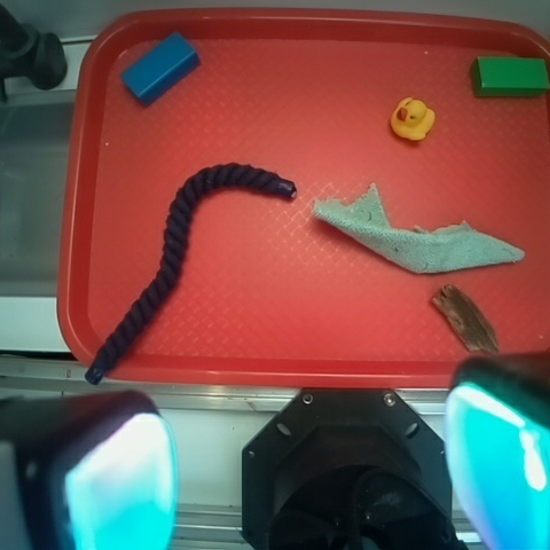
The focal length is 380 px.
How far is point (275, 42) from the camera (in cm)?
31.2
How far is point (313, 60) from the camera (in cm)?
31.1
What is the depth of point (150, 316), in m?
0.281
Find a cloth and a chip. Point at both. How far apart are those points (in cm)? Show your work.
Cloth: at (424, 241), depth ≈ 28.1 cm
Chip: at (464, 319), depth ≈ 28.9 cm
Difference across the image ≈ 6.8 cm
Depth difference = 28.9 - 28.1 = 0.8 cm
Total distance = sqrt(difference across the image^2 + depth difference^2) = sqrt(6.8^2 + 0.8^2) = 6.8 cm
